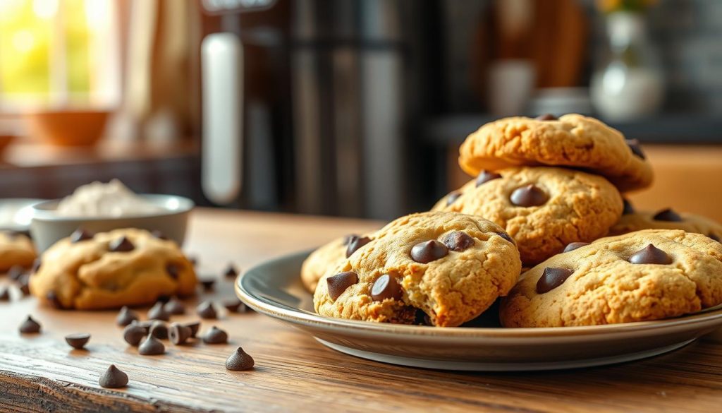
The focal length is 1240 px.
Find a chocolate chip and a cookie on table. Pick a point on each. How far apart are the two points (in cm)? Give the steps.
Chocolate chip: at (651, 256), depth ≈ 45.9 cm
Cookie on table: at (423, 272), depth ≈ 45.8 cm
Gap across the image ≈ 8.4 cm
Depth gap = 45.9 − 45.8 = 0.1 cm
Distance = √(gap across the image² + depth gap²) = √(8.4² + 0.1²) = 8.4 cm
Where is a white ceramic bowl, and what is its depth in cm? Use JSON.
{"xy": [149, 222], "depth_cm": 69.9}
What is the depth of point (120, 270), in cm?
60.4
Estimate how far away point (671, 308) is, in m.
0.44
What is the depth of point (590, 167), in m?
0.53
